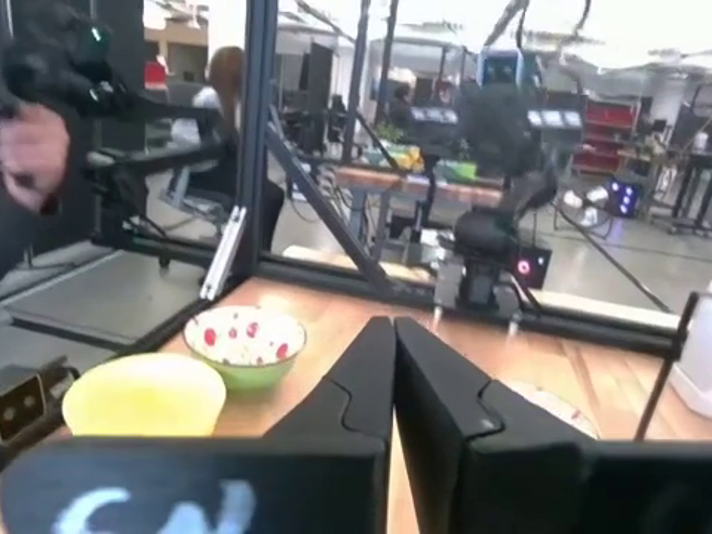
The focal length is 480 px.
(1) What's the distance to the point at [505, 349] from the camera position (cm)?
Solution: 69.1
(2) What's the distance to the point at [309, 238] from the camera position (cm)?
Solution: 76.7
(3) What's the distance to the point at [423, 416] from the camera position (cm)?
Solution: 7.6
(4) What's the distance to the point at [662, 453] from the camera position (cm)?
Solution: 3.4
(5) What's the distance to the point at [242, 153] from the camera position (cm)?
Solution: 70.5
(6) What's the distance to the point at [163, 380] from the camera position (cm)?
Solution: 42.3
